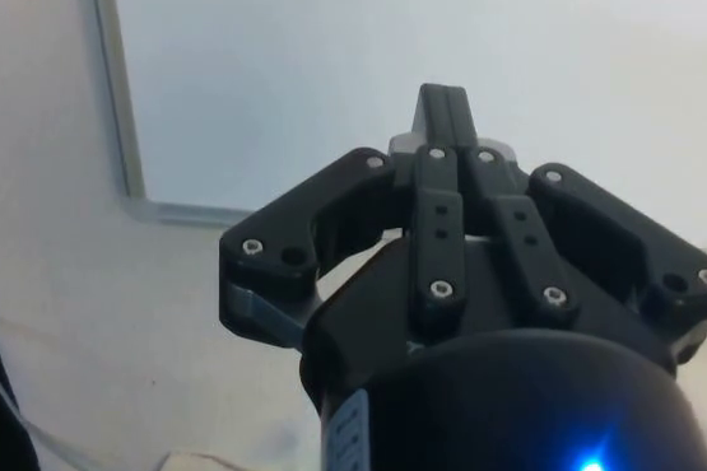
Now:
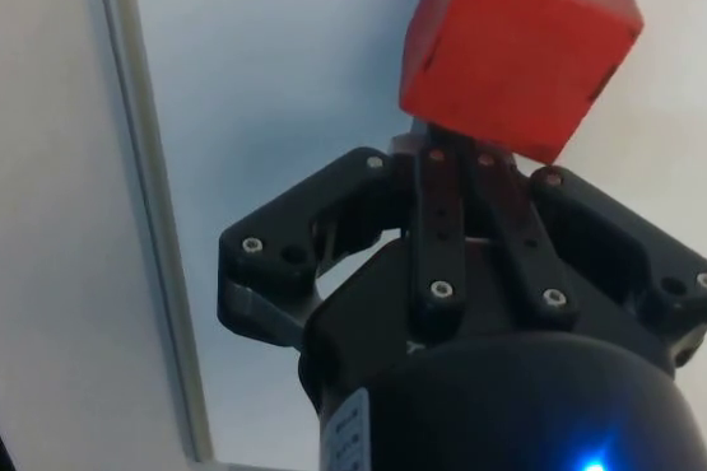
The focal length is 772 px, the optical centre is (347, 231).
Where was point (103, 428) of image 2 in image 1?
[31, 169]
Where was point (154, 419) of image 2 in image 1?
[80, 157]
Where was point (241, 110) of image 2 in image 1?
out of view
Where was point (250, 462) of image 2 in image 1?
[171, 207]
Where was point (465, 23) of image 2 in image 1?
out of view
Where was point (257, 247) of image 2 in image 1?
moved
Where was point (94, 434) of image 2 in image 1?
[23, 177]
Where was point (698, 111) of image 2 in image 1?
out of view
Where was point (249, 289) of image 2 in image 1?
moved
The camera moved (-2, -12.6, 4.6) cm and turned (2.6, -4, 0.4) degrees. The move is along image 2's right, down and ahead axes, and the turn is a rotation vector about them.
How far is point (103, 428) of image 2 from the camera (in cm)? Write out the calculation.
Same point in image 1: (31, 169)
Lens distortion: small
Corrected for the turn = (31, 169) rotated by (-2.6, 4, -0.4) degrees = (93, 207)
Parallax in y = 207 − 428 = -221 px
Pixels from centre = 207 − 231 = -24 px
Depth = (focal length × move down − pixels from centre × move ahead) ÷ parallax = (772 × (-12.6) − (-24) × 4.6) ÷ (-221) = (-9727.2 − (-110.4)) ÷ (-221) = -9616.8 ÷ (-221) = 43.5 cm
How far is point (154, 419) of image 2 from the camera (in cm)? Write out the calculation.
Same point in image 1: (80, 157)
Lens distortion: small
Corrected for the turn = (80, 157) rotated by (-2.6, 4, -0.4) degrees = (139, 195)
Parallax in y = 195 − 419 = -224 px
Pixels from centre = 195 − 231 = -36 px
Depth = (focal length × move down − pixels from centre × move ahead) ÷ parallax = (772 × (-12.6) − (-36) × 4.6) ÷ (-224) = (-9727.2 − (-165.6)) ÷ (-224) = -9561.6 ÷ (-224) = 42.7 cm
